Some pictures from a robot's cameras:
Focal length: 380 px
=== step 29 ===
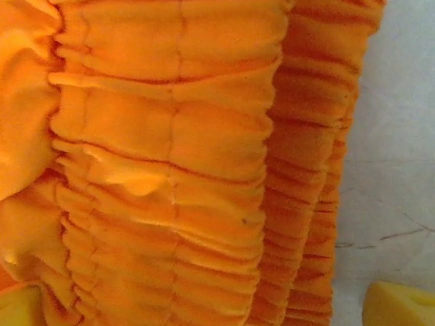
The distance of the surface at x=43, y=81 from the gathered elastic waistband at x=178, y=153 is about 3.3cm.
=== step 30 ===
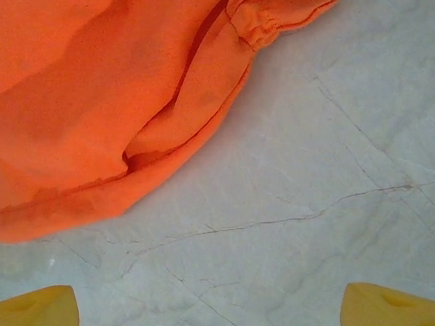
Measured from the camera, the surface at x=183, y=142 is 18.2cm away.
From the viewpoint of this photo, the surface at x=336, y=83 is 15.5cm away.
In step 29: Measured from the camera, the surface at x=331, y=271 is 8.8cm away.
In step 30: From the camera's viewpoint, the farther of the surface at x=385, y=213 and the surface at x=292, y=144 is the surface at x=292, y=144.
